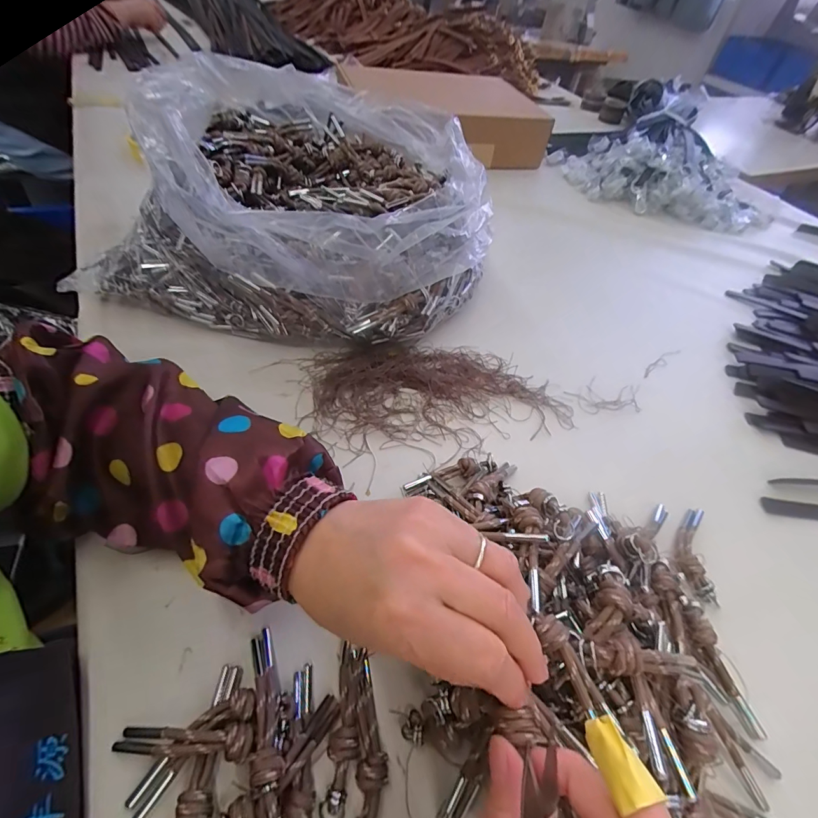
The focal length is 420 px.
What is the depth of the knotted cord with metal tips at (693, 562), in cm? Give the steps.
Opposite edges: (688, 509), (703, 603)
Actual size: about 7.5 cm
Apparent size = sqrt((703 - 688)^2 + (603 - 509)^2) = 95 px
Distance from the camera = focal length * actual size / apparent size = 420 * 7.5 / 95 = 33.2 cm
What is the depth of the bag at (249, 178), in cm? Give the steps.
Opposite edges: (128, 123), (491, 217)
Actual size: about 41.6 cm
Apparent size = sqrt((491 - 128)^2 + (217 - 123)^2) = 375 px
Distance from the camera = focal length * actual size / apparent size = 420 * 41.6 / 375 = 46.6 cm
